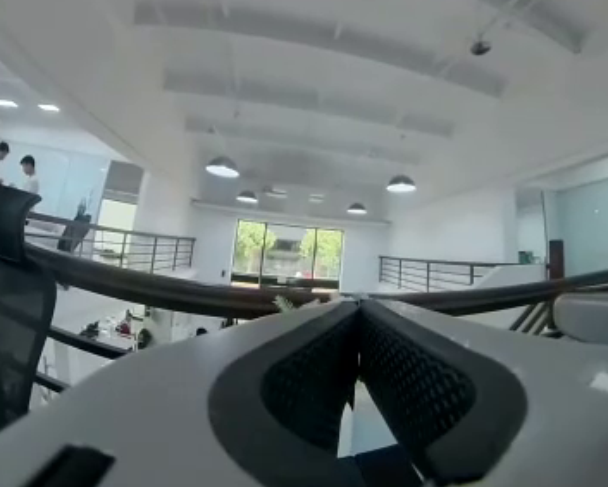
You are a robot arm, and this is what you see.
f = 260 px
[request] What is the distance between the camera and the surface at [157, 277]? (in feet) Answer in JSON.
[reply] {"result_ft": 2.3}
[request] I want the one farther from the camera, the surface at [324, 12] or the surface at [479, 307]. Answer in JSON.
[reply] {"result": "surface at [324, 12]"}
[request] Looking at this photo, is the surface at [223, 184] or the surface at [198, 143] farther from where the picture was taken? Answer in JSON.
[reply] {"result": "surface at [223, 184]"}
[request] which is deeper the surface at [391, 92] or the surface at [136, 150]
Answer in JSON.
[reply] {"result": "surface at [136, 150]"}
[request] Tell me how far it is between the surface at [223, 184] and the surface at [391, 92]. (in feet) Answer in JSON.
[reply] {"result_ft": 16.3}
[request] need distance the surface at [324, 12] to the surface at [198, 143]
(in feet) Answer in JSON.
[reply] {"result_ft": 15.1}
